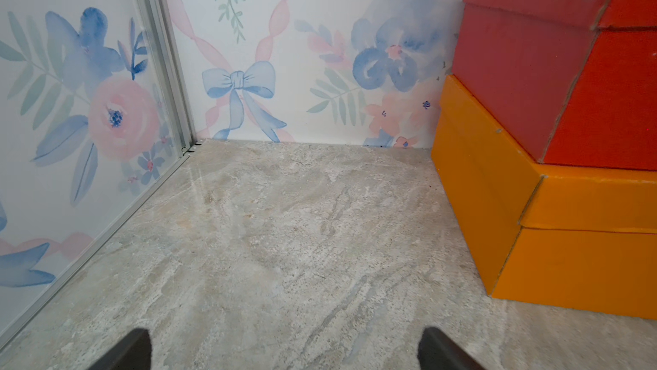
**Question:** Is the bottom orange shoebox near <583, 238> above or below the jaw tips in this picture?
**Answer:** Above.

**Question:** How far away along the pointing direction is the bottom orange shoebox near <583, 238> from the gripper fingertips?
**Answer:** 9.6 centimeters.

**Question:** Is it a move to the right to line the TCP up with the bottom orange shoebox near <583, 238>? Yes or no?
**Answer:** Yes.

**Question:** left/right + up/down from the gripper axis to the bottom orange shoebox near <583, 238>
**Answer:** 20.5 centimeters to the right / 3.7 centimeters down.

